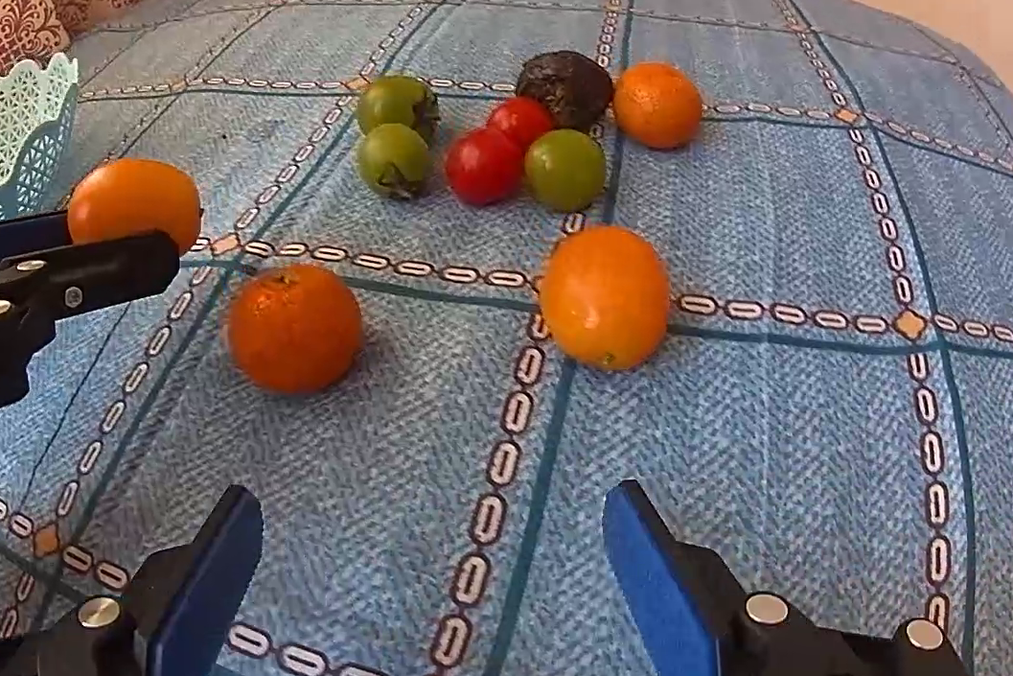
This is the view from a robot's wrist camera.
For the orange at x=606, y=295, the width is 1.4 inches.
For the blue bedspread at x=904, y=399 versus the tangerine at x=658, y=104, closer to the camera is the blue bedspread.
